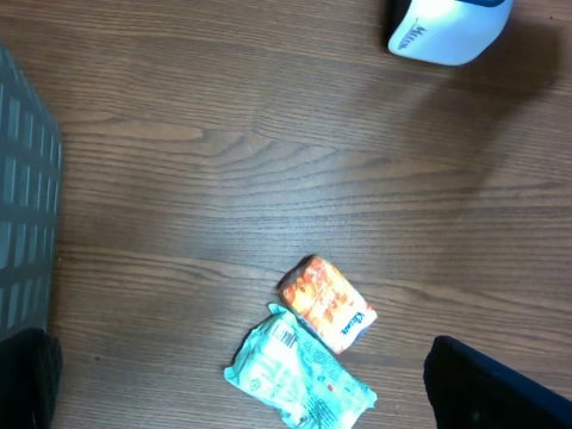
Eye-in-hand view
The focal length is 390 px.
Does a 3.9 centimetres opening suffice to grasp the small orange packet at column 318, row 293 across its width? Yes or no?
No

